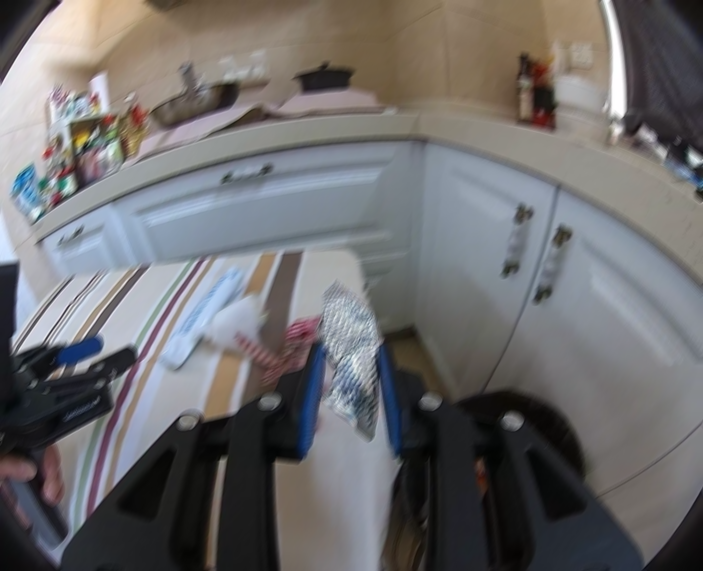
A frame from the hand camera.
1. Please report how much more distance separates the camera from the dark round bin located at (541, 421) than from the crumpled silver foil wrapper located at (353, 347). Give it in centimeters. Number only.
18.7
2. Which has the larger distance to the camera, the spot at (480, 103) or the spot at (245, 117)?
spot at (480, 103)
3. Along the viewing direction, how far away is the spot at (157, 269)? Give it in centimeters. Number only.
37.0
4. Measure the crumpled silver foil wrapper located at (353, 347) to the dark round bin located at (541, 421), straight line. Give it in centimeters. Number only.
39.7
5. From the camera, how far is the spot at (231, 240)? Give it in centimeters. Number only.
62.7
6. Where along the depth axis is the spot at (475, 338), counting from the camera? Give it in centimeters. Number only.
55.0
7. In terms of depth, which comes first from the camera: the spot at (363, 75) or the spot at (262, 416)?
spot at (262, 416)
